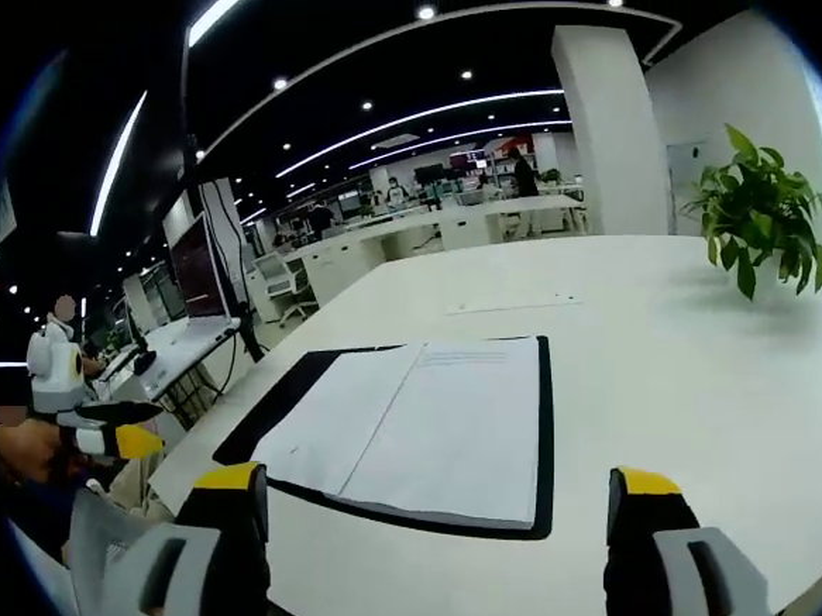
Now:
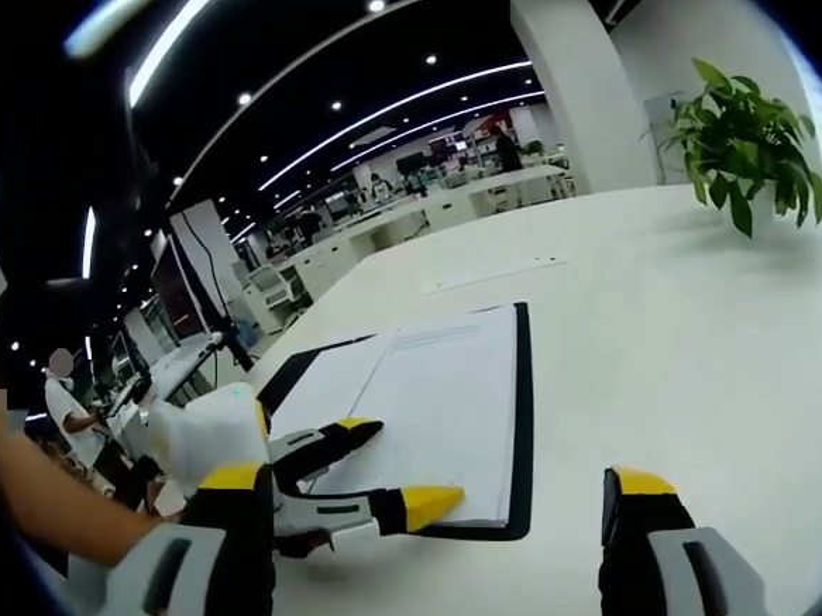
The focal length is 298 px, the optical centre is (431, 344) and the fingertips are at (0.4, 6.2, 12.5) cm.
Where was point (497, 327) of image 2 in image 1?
[521, 357]
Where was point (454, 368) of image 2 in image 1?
[482, 390]
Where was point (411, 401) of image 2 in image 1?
[439, 414]
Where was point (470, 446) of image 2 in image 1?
[498, 459]
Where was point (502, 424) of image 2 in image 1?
[528, 445]
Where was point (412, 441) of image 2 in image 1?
[442, 451]
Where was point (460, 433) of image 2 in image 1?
[488, 448]
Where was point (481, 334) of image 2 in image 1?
[506, 362]
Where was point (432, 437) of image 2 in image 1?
[462, 449]
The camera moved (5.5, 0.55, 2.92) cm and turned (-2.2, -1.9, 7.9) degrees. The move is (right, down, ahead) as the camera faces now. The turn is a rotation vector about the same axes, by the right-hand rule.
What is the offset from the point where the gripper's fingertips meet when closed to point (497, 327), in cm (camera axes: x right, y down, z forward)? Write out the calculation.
Match in image 1: (521, 357)
Lens distortion: too large to triangulate
Depth by eye: about 36.7 cm
Right of the camera = (x - centre x) * depth / focal length = (497 - 431) * 36.7 / 298 = 8.1 cm
Down from the camera = (y - centre y) * depth / focal length = (327 - 344) * 36.7 / 298 = -2.1 cm
Offset = (right, down, depth) - fingertips = (8.1, -2.1, 36.7) - (0.4, 6.2, 12.5) = (7.7, -8.3, 24.2) cm
Between the fingers? no
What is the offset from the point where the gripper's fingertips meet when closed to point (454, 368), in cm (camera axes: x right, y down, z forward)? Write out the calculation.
Match in image 1: (482, 390)
Lens distortion: small
With the camera's turn undone = (482, 390) rotated by (2.2, 1.9, -7.9) degrees = (497, 371)
Parallax in x = 497 - 454 = 43 px
Pixels from centre = 497 - 431 = 66 px
Depth = (focal length * move right - pixels from centre * move ahead) / parallax = (298 * 5.5 - 66 * 2.92) / 43 = (1639 - 192.72) / 43 = 1446.28 / 43 = 33.6 cm
Right of the camera = (x - centre x) * depth / focal length = (454 - 431) * 33.6 / 298 = 2.6 cm
Down from the camera = (y - centre y) * depth / focal length = (368 - 344) * 33.6 / 298 = 2.7 cm
Offset = (right, down, depth) - fingertips = (2.6, 2.7, 33.6) - (0.4, 6.2, 12.5) = (2.2, -3.5, 21.1) cm
Between the fingers? no
